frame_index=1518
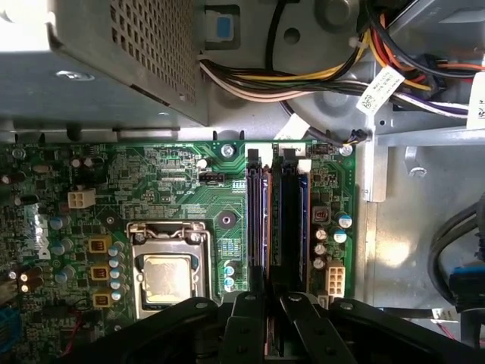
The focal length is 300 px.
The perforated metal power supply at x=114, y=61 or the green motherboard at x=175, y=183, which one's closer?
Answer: the perforated metal power supply
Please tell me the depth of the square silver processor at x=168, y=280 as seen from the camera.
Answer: 19.1 cm
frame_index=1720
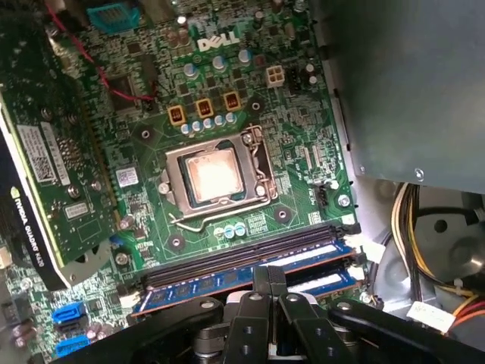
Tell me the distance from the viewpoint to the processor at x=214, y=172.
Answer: 19.6 cm
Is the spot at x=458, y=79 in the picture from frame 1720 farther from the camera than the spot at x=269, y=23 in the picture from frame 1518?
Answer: nope
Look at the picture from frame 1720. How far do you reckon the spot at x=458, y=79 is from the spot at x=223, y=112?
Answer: 13.0 cm
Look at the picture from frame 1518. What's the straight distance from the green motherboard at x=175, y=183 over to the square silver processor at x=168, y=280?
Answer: 6.2 cm
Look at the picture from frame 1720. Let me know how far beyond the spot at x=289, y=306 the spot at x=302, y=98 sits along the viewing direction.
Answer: 8.5 cm
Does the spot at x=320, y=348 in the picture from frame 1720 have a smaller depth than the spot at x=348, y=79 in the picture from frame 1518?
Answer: yep
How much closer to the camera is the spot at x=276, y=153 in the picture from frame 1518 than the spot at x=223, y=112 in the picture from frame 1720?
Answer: 2.6 cm
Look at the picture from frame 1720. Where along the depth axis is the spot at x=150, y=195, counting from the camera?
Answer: 20.1 cm
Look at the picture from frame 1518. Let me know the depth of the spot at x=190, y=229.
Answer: 18.9 cm
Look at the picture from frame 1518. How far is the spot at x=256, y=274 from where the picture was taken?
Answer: 14.9 cm
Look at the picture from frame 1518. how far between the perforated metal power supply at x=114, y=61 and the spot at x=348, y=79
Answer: 15.3 cm
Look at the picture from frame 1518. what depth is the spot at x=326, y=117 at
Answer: 19.1 cm
